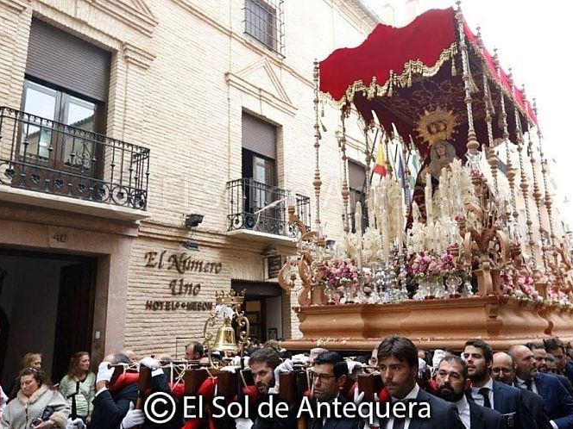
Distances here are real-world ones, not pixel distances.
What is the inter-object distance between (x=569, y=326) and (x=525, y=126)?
10.7 ft

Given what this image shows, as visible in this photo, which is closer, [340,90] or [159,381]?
[159,381]

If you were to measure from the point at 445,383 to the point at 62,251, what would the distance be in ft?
20.1

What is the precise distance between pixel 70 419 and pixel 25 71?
5186 millimetres

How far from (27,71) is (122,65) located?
1514 mm

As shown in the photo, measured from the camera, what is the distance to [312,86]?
1224 cm

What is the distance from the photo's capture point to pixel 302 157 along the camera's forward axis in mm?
11511

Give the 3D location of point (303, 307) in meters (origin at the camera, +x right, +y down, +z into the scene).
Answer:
(0.20, 1.12, 6.02)

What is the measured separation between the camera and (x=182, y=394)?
285cm

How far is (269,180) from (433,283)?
20.3 ft

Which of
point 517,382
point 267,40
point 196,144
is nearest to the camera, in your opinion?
point 517,382

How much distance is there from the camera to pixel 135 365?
3.43 meters

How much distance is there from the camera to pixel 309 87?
12.2 meters

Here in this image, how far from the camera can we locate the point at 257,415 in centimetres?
254

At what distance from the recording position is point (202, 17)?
9.85m

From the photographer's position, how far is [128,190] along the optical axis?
7.50 metres

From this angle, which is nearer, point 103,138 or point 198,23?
point 103,138

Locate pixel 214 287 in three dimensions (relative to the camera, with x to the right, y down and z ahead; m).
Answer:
(-1.28, 1.29, 8.96)

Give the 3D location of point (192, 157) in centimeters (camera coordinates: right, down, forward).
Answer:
(-168, -102, 900)

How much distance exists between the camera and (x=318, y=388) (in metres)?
2.43

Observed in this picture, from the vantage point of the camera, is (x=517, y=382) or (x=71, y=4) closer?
(x=517, y=382)

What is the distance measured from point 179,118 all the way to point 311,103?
4217mm

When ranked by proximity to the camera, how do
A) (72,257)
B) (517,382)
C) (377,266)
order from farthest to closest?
(72,257), (377,266), (517,382)
